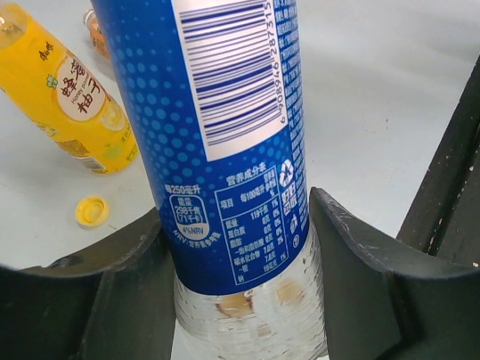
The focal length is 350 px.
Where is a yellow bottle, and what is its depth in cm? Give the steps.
Location: (32, 67)
Edges: (13, 100), (67, 49)
Apparent size = √((67 - 13)² + (100 - 49)²) = 74 px
True size ≈ 5.5 cm
Depth = focal length · true size / apparent size = 350 · 5.5 / 74 = 26.0 cm
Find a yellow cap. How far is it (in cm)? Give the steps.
Location: (91, 212)
Edges: (76, 211), (108, 211)
Apparent size = 108 - 76 = 32 px
True size ≈ 3.3 cm
Depth = focal length · true size / apparent size = 350 · 3.3 / 32 = 36.1 cm
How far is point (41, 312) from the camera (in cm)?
5.0
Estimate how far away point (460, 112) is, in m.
0.364
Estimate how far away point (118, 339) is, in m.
0.072
